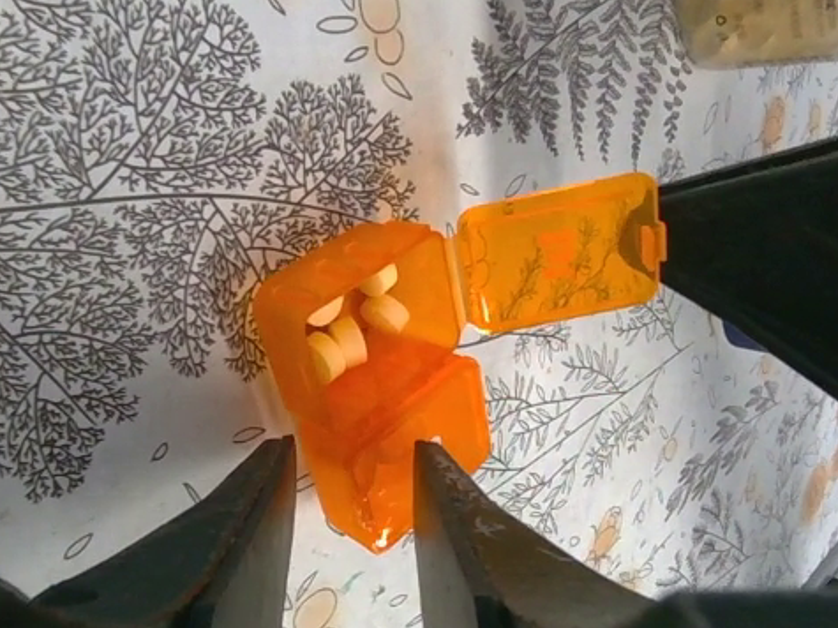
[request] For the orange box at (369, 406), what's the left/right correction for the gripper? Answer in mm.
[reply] It comes to 4 mm right.
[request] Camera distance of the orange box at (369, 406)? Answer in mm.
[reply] 144 mm from the camera.
